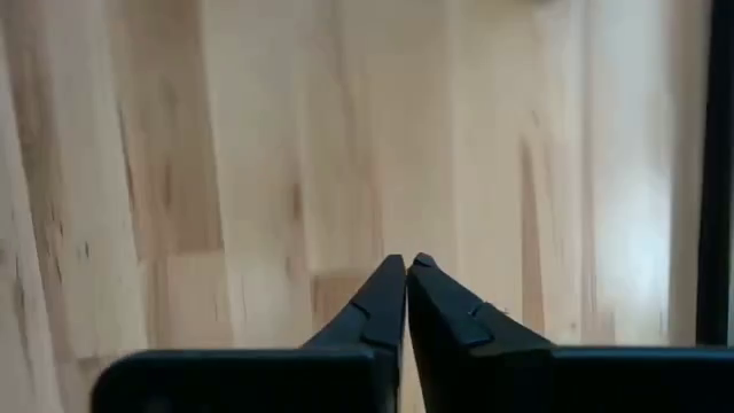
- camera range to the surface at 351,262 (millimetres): 216
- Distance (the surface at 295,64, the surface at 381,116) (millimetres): 54
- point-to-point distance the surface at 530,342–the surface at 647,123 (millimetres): 260
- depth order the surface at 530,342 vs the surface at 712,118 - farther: surface at 712,118
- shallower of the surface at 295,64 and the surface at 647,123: surface at 295,64
